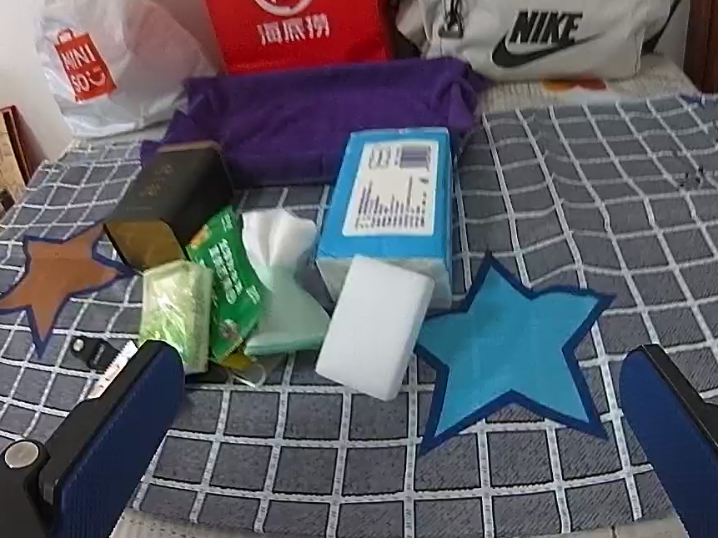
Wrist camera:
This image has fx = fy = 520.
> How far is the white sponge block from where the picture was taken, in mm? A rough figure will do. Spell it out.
Three hundred four millimetres
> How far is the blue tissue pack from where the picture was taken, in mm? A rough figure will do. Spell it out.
Three hundred seventy-three millimetres
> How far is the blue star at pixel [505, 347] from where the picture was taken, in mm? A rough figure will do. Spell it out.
Three hundred twenty-five millimetres
